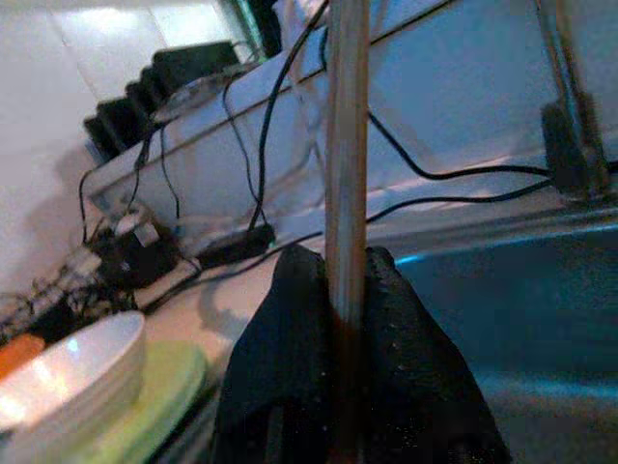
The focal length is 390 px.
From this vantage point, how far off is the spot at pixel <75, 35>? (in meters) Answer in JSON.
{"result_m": 0.902}
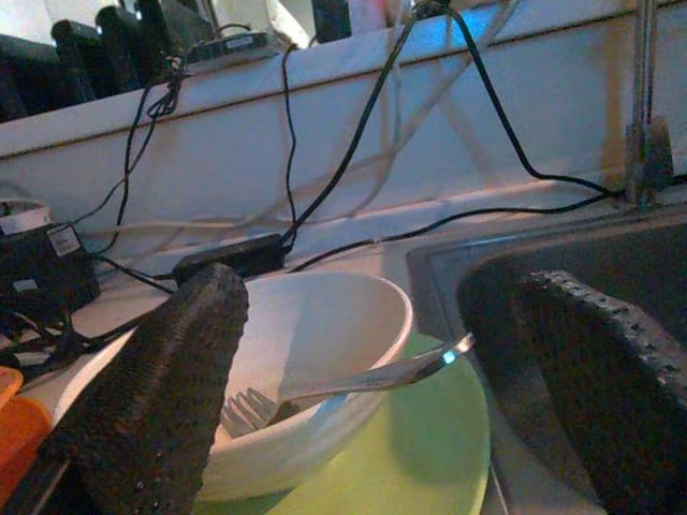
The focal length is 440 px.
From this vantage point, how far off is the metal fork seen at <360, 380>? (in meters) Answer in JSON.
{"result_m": 0.140}
